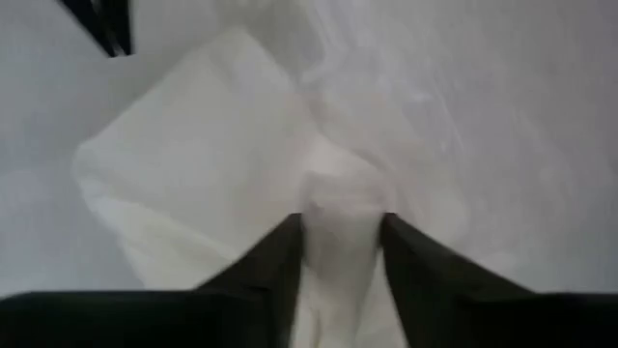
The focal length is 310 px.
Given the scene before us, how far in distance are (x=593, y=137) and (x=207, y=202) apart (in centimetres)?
22.6

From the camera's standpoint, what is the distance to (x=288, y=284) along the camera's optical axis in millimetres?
80

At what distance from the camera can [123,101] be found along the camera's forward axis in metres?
0.18

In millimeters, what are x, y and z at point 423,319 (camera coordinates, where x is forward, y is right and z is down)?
(74, 27, 34)

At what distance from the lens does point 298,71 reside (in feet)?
0.60

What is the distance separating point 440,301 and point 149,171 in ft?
0.54

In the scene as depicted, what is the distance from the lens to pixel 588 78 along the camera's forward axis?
184 mm

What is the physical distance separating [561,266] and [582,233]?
0.02m

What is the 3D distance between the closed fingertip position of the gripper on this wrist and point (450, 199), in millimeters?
93

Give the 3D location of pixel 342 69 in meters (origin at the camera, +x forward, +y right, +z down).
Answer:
(0.184, 0.018, -0.063)

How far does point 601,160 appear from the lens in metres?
0.18

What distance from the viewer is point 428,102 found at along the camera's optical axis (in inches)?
7.14

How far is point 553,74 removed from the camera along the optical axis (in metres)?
0.18

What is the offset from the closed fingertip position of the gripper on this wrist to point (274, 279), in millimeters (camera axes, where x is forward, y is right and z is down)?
(-45, -18, 3)

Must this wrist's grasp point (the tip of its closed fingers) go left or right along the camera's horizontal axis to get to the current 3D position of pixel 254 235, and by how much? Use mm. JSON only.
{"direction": "left", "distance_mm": 42}

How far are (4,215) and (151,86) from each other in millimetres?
106

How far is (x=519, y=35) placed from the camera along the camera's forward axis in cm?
18.8

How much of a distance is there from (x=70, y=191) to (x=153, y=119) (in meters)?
0.06

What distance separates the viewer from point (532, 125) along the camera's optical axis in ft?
0.59

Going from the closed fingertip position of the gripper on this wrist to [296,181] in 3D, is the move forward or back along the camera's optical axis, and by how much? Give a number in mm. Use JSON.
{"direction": "forward", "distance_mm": 67}

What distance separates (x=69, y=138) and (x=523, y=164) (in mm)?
260

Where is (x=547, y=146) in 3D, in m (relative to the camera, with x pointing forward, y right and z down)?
(0.179, 0.136, -0.017)
